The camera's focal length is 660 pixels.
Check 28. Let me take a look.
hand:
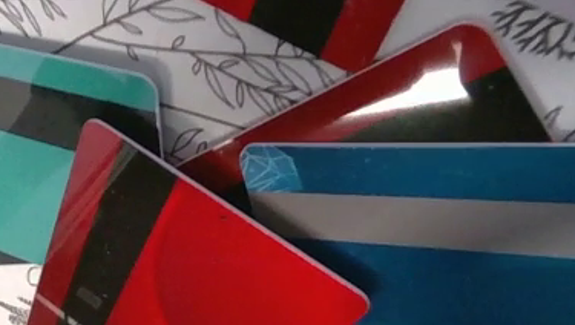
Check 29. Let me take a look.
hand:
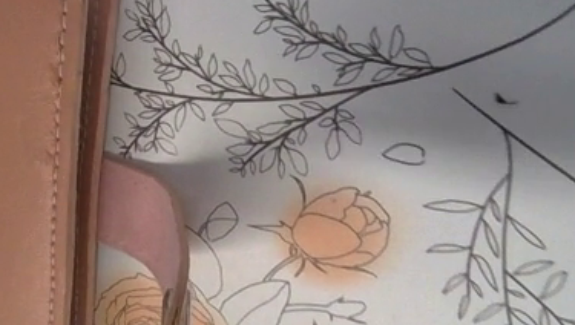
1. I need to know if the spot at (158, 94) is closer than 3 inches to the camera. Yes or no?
No
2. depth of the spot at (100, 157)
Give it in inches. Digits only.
5.4
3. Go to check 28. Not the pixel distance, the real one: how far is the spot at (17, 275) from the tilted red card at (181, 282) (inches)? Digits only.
2.1
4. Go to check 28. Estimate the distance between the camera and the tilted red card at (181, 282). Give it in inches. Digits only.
4.7
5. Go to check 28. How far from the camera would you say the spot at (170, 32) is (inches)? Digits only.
3.8
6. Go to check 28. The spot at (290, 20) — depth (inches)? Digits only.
3.5
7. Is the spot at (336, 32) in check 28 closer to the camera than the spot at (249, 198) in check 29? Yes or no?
Yes
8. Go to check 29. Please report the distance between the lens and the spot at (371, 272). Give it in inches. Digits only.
5.1
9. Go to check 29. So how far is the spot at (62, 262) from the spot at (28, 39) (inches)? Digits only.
1.8
